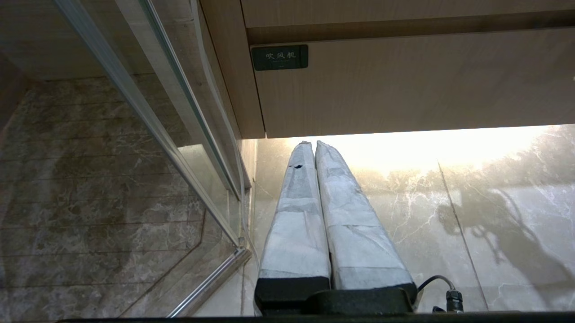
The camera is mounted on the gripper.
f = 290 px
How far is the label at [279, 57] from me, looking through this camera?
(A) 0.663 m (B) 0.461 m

(B) 0.461 m

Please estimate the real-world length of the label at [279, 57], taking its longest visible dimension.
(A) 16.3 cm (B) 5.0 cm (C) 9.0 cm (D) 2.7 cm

(C) 9.0 cm

